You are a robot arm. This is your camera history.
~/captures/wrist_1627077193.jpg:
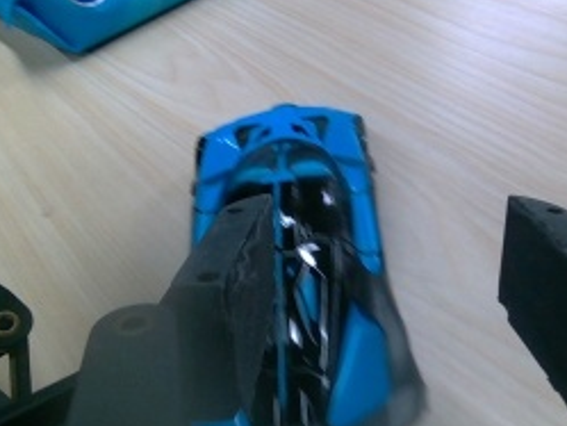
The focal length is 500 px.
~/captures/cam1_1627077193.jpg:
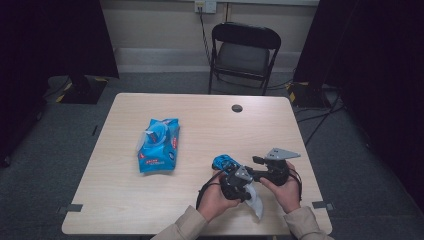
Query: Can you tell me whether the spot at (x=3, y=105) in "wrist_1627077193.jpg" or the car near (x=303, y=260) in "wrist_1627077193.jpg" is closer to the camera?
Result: car near (x=303, y=260) in "wrist_1627077193.jpg"
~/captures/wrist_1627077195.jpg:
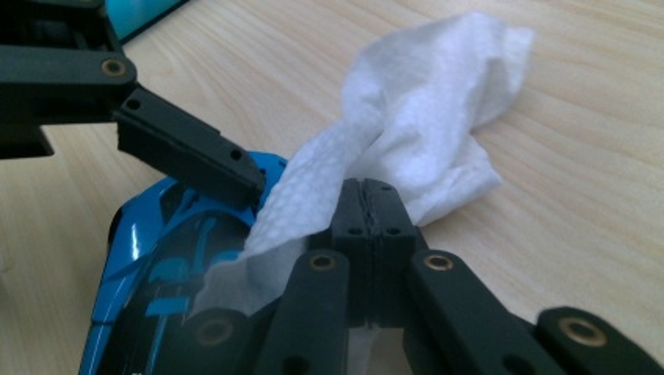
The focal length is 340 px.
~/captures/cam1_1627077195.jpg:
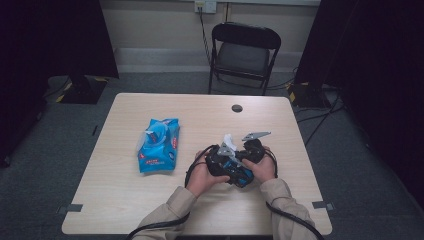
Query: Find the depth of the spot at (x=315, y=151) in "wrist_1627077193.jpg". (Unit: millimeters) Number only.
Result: 183
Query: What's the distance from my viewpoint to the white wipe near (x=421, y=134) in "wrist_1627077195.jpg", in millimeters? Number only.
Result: 109
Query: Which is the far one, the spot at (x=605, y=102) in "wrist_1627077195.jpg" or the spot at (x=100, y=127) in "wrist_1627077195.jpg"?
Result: spot at (x=100, y=127) in "wrist_1627077195.jpg"
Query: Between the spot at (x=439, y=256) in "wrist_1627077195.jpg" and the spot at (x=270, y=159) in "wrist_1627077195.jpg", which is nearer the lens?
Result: spot at (x=439, y=256) in "wrist_1627077195.jpg"
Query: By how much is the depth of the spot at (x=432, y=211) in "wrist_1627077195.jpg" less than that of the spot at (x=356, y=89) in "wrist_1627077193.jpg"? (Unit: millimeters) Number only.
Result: 138
